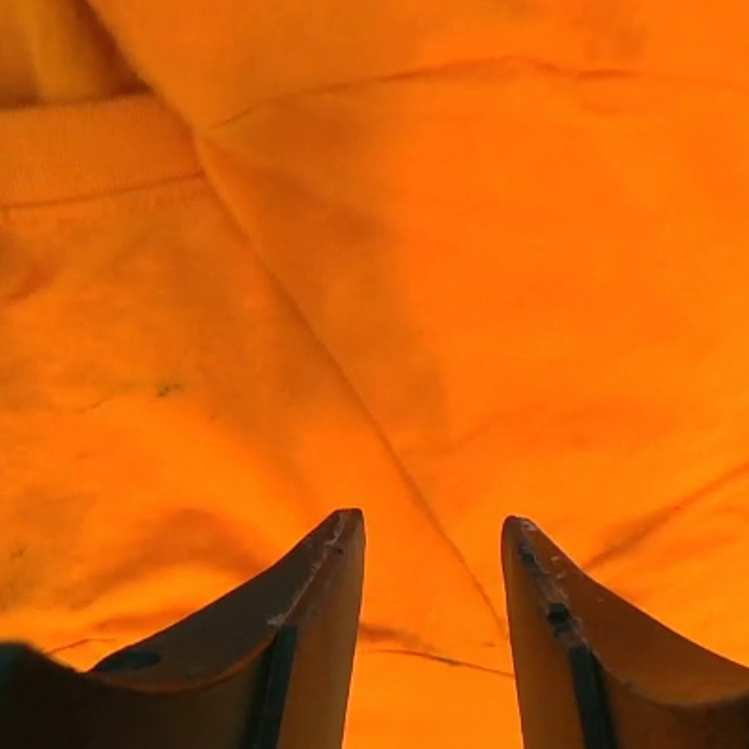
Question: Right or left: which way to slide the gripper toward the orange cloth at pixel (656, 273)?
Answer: right

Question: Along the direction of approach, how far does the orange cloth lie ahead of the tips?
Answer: 0.063 m

